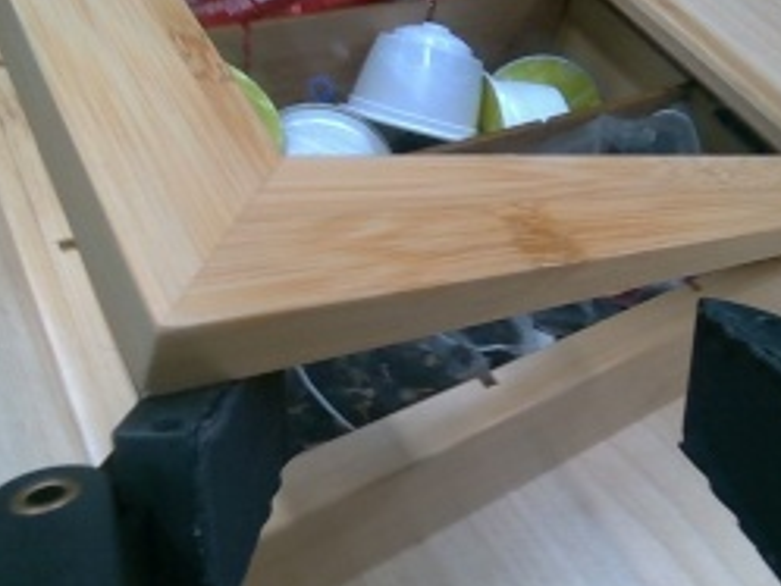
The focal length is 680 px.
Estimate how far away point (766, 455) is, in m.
0.080
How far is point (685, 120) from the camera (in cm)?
22.7
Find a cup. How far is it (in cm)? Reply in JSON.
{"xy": [421, 70], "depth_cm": 22.0}
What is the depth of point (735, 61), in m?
0.244
